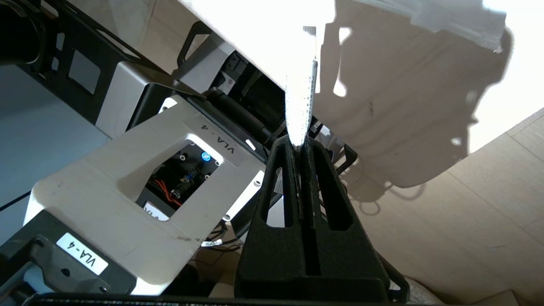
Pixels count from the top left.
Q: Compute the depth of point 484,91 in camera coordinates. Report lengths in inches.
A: 6.5 inches
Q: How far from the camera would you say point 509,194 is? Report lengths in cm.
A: 91.2 centimetres
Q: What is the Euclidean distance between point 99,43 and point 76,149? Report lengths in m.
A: 0.822 metres
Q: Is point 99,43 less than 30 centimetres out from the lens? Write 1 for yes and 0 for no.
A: 0
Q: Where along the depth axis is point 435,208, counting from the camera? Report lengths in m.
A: 1.025 metres
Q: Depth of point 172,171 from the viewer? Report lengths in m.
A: 0.476 metres
